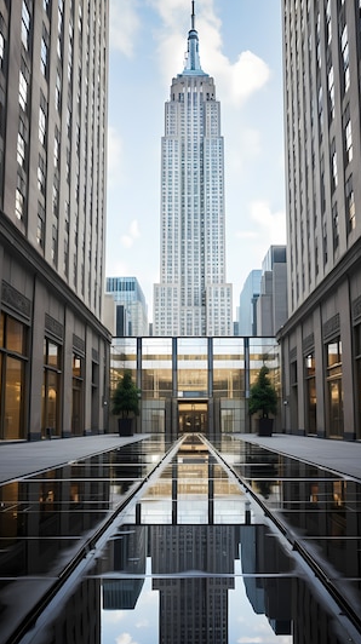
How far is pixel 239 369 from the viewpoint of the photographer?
200ft

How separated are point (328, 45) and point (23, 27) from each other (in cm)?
2022

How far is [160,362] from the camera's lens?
202 ft

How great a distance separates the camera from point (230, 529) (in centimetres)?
556

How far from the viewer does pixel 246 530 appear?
549 centimetres

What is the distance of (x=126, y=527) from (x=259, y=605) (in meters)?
2.66

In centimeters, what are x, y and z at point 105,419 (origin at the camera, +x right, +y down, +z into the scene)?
(-773, 1014, 5571)

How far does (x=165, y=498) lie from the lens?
7.91 metres

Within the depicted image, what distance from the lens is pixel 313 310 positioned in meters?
39.9

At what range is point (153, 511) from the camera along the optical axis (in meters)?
6.70

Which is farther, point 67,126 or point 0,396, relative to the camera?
point 67,126

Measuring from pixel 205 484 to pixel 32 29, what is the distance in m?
30.8

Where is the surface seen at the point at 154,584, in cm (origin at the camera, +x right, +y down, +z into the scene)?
(-18, 185, 375)

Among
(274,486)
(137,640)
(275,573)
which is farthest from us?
(274,486)

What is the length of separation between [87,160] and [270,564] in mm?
48282

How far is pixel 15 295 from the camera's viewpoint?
27.5 meters

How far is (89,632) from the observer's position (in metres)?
2.85

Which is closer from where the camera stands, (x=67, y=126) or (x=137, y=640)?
(x=137, y=640)

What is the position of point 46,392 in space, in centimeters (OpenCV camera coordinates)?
(-849, 451, 3418)

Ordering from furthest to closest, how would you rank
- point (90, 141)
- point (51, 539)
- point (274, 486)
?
point (90, 141) → point (274, 486) → point (51, 539)

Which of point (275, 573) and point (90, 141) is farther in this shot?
point (90, 141)

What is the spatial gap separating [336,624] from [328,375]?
34.4 meters

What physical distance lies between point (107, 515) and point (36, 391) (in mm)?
25479
